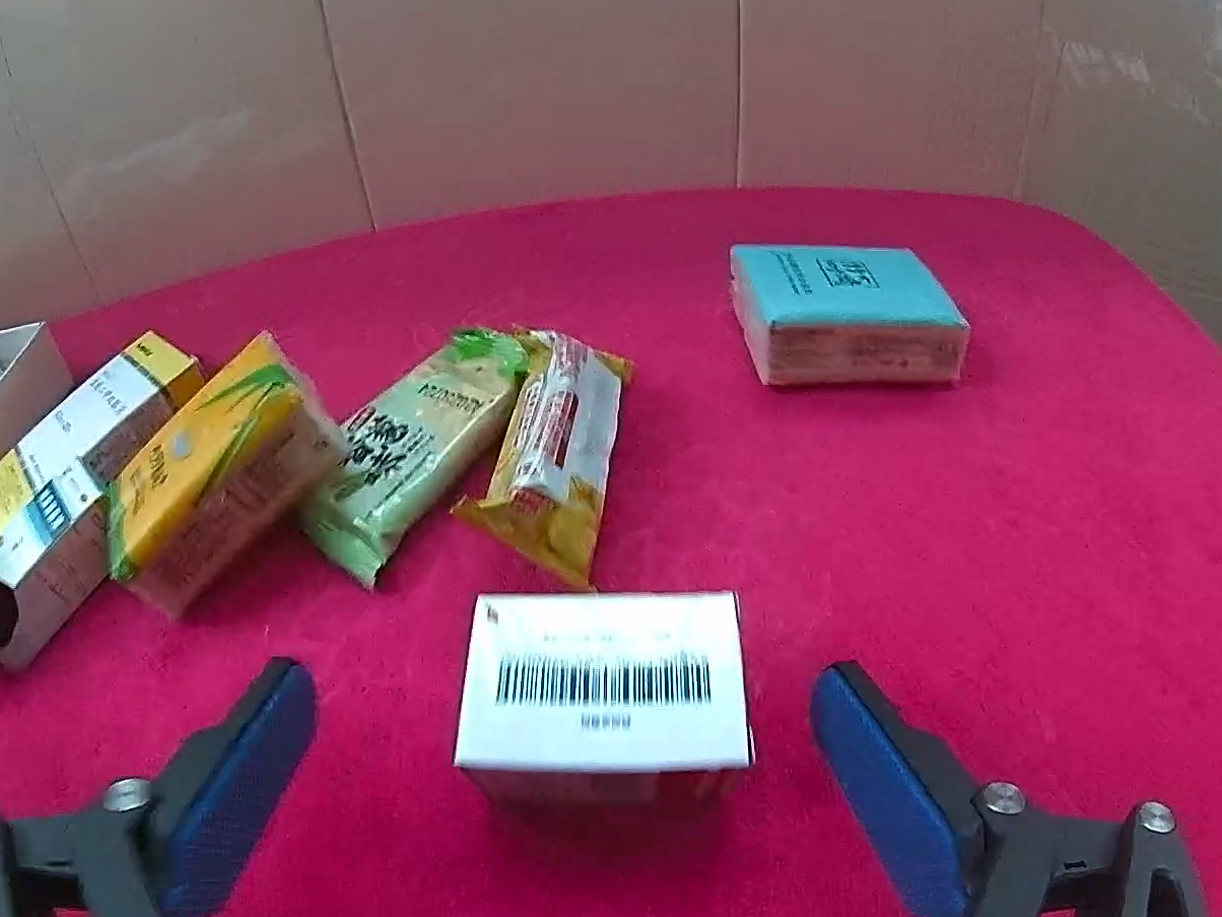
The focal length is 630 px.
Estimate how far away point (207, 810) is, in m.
0.07
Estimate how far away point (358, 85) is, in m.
0.25
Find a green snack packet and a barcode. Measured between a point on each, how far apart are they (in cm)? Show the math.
Green snack packet: pixel (446, 413), depth ≈ 18.2 cm
Barcode: pixel (530, 679), depth ≈ 10.4 cm
Offset across the image ≈ 6.2 cm
Depth offset = 18.2 - 10.4 = 7.8 cm
Straight-line distance = sqrt(offset across the image^2 + depth offset^2) = sqrt(6.2^2 + 7.8^2) = 10.0 cm
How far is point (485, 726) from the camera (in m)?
0.10
